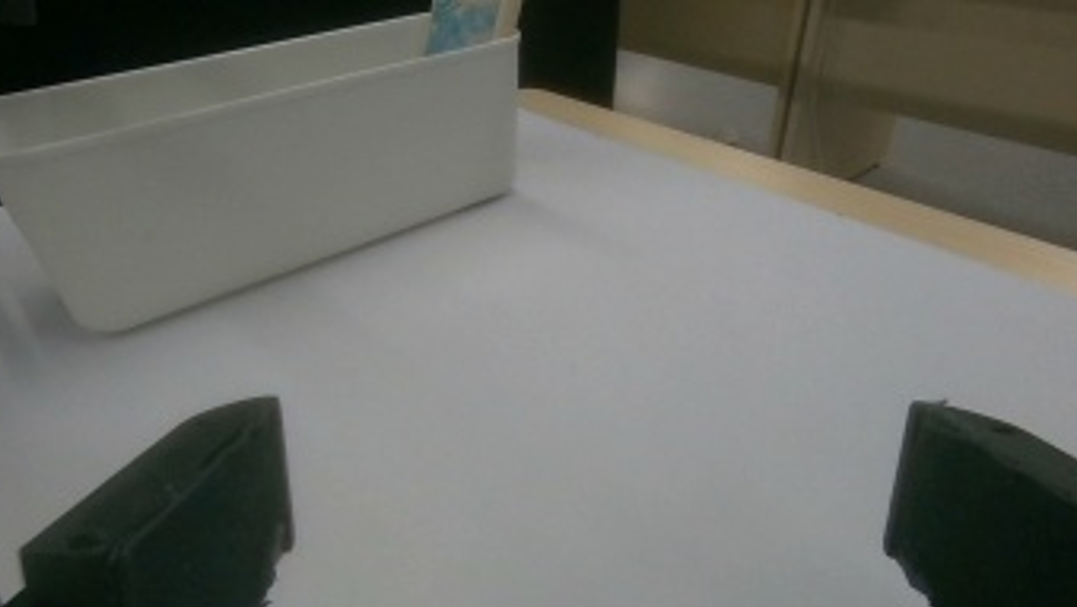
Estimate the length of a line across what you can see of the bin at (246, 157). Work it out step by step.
True size ≈ 25.8 cm
Opposite edges: (17, 223), (517, 114)
Size in the image = √((517 - 17)² + (223 - 114)²) = 512 px
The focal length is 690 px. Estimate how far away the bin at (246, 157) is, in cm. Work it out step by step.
Distance from the camera = focal length × true size / size in the image = 690 × 25.8 / 512 = 34.8 cm
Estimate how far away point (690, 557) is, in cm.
22.4
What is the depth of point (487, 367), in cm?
30.5
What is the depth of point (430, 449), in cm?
26.6
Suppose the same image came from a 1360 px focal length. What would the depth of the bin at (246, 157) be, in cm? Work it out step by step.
Distance from the camera = focal length × true size / size in the image = 1360 × 25.8 / 512 = 68.5 cm
